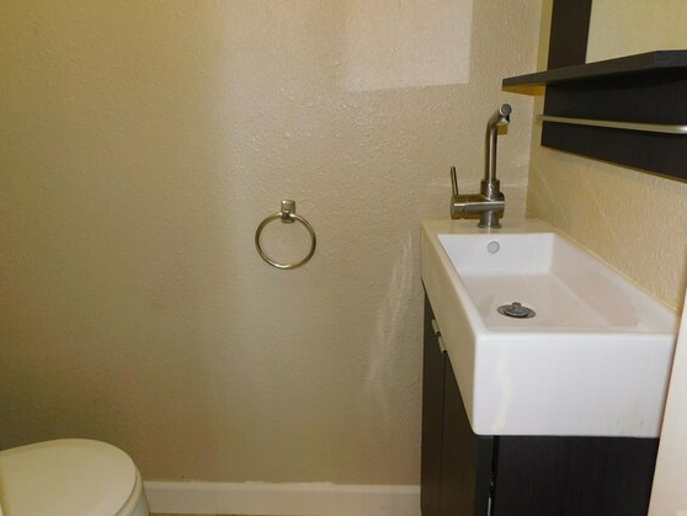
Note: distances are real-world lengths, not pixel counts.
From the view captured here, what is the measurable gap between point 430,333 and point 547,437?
58 cm

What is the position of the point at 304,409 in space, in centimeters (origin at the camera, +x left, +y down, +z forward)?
(12, 48, 173)

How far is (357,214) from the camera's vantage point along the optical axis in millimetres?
1557

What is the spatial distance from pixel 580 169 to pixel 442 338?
0.48 m

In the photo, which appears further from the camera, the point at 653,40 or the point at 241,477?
the point at 241,477

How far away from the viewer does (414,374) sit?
1.68 metres

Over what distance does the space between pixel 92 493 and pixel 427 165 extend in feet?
3.88

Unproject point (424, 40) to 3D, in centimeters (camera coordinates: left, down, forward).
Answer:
(-21, -58, 142)

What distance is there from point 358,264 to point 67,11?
106cm

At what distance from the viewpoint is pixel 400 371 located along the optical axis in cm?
168

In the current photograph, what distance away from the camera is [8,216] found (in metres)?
1.58

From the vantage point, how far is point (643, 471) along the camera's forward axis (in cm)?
81

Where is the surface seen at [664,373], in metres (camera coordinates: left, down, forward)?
(-0.44, 0.16, 0.75)

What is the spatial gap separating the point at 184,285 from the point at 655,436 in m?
1.26

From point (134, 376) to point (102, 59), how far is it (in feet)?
3.15

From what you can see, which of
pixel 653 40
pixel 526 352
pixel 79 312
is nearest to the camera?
pixel 526 352

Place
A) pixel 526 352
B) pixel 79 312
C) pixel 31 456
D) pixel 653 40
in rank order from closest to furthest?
pixel 526 352, pixel 653 40, pixel 31 456, pixel 79 312

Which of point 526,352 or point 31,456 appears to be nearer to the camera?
point 526,352

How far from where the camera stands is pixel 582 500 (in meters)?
0.85

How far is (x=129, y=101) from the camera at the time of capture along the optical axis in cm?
147

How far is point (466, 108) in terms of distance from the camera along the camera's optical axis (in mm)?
1468

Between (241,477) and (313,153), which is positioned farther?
(241,477)

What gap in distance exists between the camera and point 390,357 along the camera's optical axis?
1.67 m
